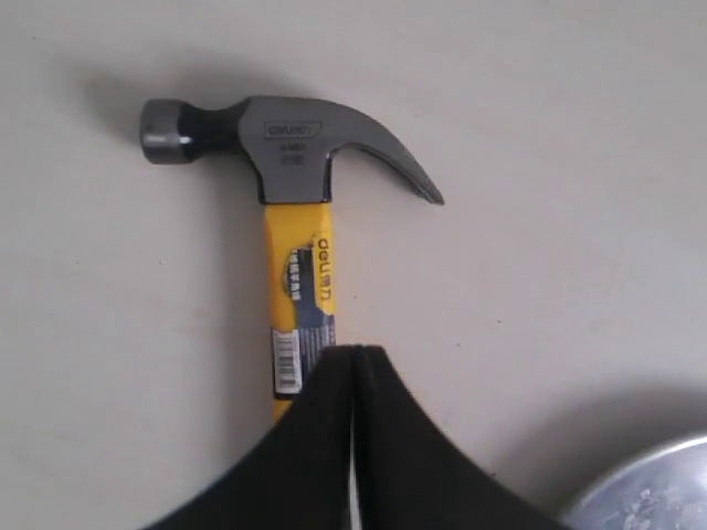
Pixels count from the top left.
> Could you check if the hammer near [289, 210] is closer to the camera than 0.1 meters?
no
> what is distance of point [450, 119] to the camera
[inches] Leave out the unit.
8.7
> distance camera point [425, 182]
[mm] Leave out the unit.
203
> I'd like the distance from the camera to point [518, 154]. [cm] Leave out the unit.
22.3
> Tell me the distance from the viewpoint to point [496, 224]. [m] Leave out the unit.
0.223
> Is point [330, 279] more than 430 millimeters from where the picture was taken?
no
